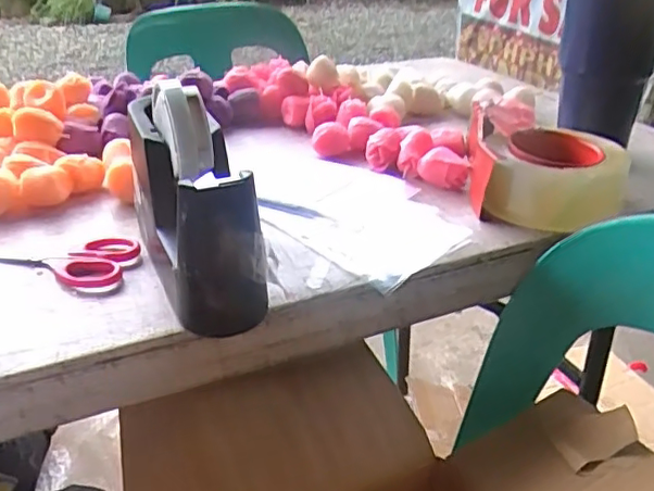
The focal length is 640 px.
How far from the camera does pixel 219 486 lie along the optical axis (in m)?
0.416

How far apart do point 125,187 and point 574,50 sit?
466 mm

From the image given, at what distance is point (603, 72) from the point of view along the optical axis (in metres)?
0.653

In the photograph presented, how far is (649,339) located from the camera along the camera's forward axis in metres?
1.422

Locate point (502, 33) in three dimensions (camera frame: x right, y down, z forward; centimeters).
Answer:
(72.5, -87.8, 265.2)

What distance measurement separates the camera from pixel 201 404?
427 mm

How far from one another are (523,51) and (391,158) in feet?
6.860

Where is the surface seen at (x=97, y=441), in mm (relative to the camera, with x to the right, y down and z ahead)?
(-304, 259, 849)

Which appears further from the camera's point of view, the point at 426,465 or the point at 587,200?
the point at 587,200

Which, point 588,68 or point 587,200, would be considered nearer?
point 587,200

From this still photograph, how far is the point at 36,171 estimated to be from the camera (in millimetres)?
546

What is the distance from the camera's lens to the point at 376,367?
0.479 meters

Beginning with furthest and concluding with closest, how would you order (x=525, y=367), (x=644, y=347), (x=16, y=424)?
(x=644, y=347), (x=525, y=367), (x=16, y=424)

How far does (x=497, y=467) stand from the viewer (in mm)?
466

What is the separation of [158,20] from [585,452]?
1.174m

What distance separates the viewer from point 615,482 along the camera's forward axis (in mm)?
441

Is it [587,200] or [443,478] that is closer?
[443,478]

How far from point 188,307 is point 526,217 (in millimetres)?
321

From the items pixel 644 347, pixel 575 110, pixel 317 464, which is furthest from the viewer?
pixel 644 347

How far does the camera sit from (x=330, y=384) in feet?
1.504

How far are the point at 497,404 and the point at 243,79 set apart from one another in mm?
490

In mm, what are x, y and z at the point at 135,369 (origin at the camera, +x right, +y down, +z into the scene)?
(-121, 79, 407)

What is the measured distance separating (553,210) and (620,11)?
226 millimetres
